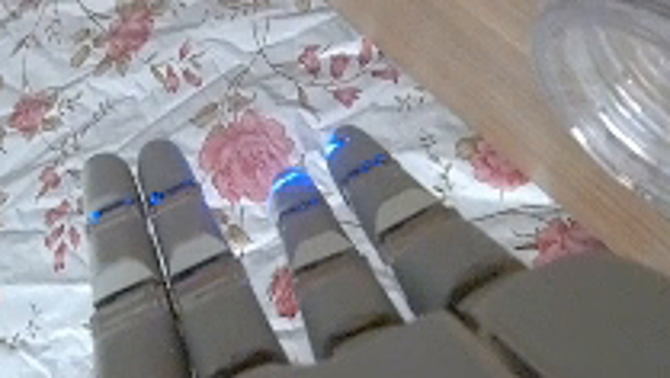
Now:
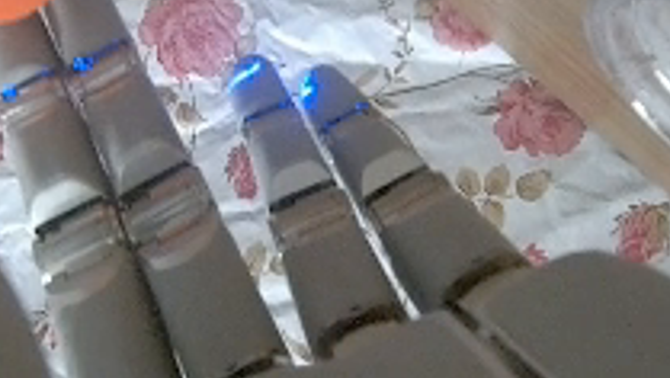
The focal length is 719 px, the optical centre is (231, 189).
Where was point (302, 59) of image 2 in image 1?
hidden
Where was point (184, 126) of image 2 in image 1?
[233, 247]
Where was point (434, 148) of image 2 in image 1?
hidden
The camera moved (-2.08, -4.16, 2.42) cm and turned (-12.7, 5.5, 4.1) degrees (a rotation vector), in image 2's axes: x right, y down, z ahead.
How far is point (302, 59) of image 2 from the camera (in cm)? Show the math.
Match in image 1: hidden, so can't triangulate
Depth: about 55.7 cm
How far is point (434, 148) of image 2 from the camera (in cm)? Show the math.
Match in image 1: hidden, so can't triangulate
Depth: about 51.7 cm
